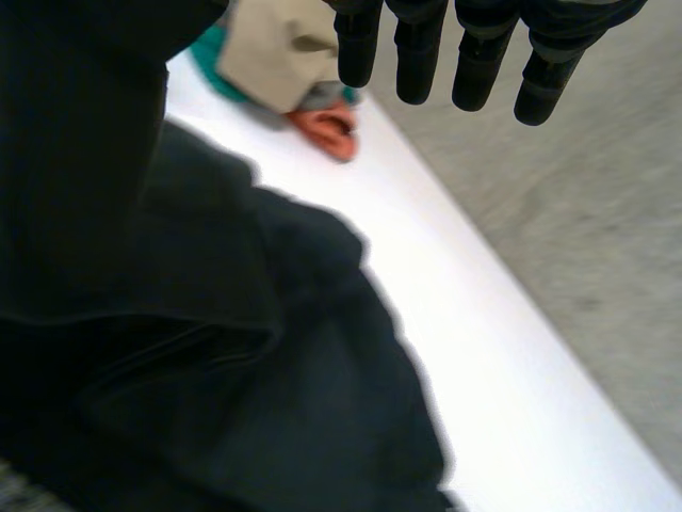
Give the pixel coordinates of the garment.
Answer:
[268,373]

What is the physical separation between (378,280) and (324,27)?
0.930 ft

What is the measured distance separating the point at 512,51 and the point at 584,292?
16.38 inches

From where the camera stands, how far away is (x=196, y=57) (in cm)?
48.0

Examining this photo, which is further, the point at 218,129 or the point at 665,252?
the point at 665,252

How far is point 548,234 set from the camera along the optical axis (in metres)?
0.695

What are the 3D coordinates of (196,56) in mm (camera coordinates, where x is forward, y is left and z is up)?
(481, 162, 226)

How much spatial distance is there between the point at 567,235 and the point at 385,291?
405mm

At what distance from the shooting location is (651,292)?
615 mm

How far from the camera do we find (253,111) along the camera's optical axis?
0.500 meters

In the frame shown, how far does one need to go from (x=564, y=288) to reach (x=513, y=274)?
8.3 cm

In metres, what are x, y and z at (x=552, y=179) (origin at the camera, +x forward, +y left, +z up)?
(0.682, -0.352, 0.119)

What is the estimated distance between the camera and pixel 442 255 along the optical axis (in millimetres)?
590

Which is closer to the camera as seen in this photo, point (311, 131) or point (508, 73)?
point (311, 131)

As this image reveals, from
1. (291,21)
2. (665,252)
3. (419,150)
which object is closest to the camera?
(291,21)

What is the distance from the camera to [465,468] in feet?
1.154

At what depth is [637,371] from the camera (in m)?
0.635

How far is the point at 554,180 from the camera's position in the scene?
26.77 inches
